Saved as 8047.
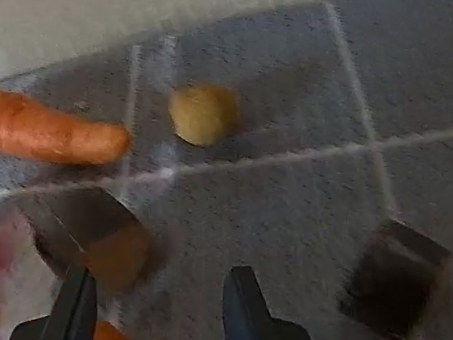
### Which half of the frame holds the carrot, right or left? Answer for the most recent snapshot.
left

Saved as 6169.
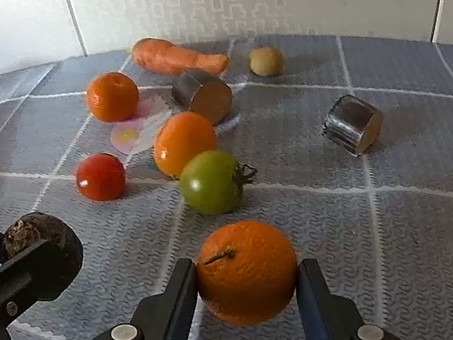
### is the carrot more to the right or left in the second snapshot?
left

